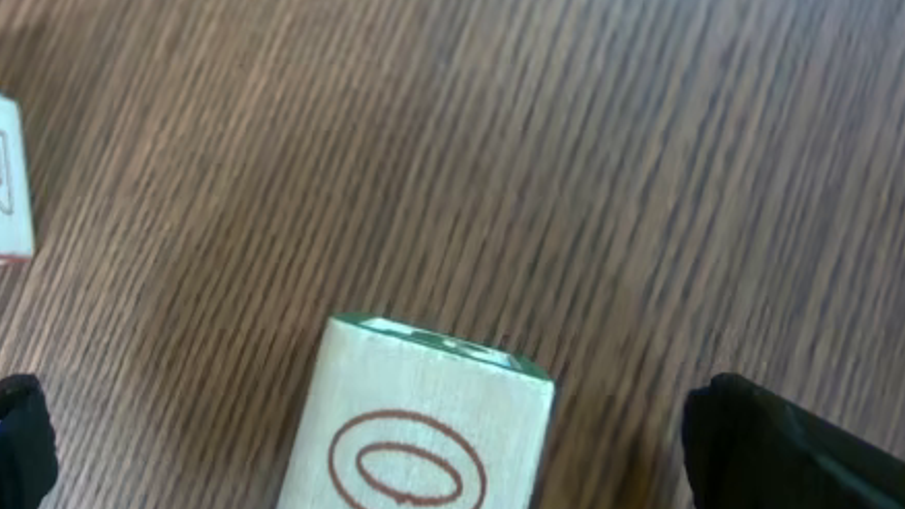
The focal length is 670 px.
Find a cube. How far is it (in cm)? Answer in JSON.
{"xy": [422, 431], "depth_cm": 8.6}
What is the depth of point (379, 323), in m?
0.11
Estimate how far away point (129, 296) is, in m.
0.12
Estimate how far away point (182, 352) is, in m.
0.12
